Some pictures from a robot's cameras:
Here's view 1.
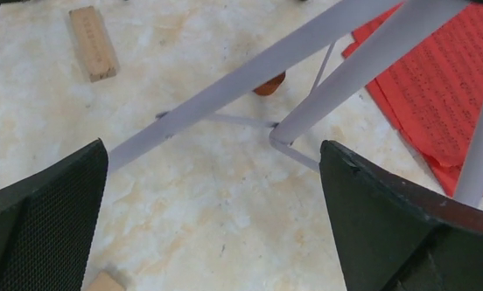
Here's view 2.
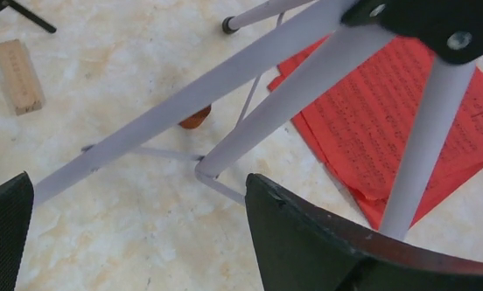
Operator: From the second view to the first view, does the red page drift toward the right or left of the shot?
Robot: right
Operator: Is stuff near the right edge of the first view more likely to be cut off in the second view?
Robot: no
